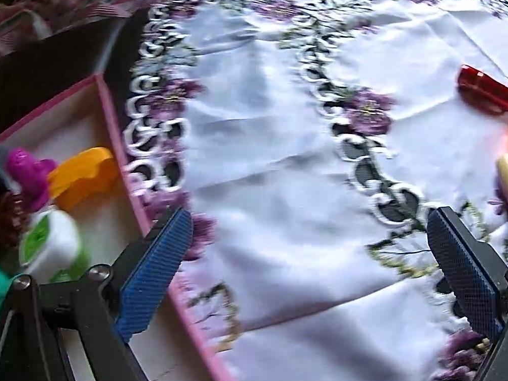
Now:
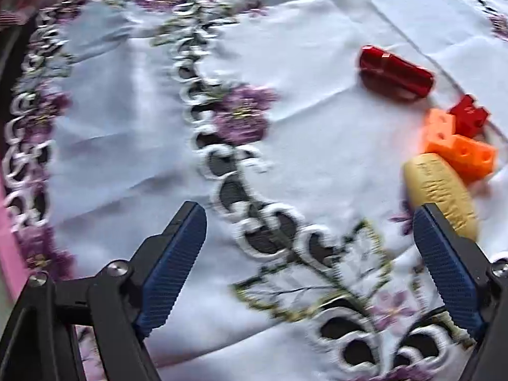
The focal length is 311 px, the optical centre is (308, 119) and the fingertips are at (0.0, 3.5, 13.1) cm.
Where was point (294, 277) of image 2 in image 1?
[417, 241]
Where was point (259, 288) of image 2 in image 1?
[389, 249]
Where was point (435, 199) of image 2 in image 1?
out of view
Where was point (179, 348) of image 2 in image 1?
[321, 298]
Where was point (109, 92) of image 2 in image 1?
[241, 83]
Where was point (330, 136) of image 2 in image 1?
[439, 135]
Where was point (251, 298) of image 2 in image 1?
[382, 257]
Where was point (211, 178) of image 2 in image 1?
[347, 160]
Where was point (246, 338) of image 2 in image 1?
[378, 290]
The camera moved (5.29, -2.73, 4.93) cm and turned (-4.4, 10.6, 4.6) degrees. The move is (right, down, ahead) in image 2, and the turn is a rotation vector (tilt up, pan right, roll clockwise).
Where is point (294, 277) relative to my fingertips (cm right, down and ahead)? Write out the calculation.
In image 1: (417, 241)
Lens distortion: significant, but it mostly cancels in the depth
Corrected for the turn = (417, 241) rotated by (4.4, -10.6, -4.6) degrees = (362, 203)
Shift in y = 203 - 277 = -74 px
Pixels from centre = 203 - 119 = 84 px
Depth = (focal length * move down - pixels from centre * move ahead) / shift = (311 * (-2.73) - 84 * 4.93) / (-74) = (-849.03 - 414.12) / (-74) = -1263.15 / (-74) = 17.1 cm
Right of the camera: about -0.9 cm
Down from the camera: about 9.6 cm
From the fingertips = (right, down, depth) - fingertips = (-0.9, 9.6, 17.1) - (0.0, 3.5, 13.1) = (-0.9, 6.1, 4.0) cm
If I closed now, would that point be between the fingertips? no
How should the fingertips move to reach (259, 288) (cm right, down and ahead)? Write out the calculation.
In image 1: (389, 249)
Lens distortion: too large to triangulate
Depth by eye: about 15.9 cm
Right of the camera: about -2.8 cm
Down from the camera: about 9.7 cm
From the fingertips = (right, down, depth) - fingertips = (-2.8, 9.7, 15.9) - (0.0, 3.5, 13.1) = (-2.8, 6.2, 2.8) cm
If I closed now, would that point be between the fingertips? no
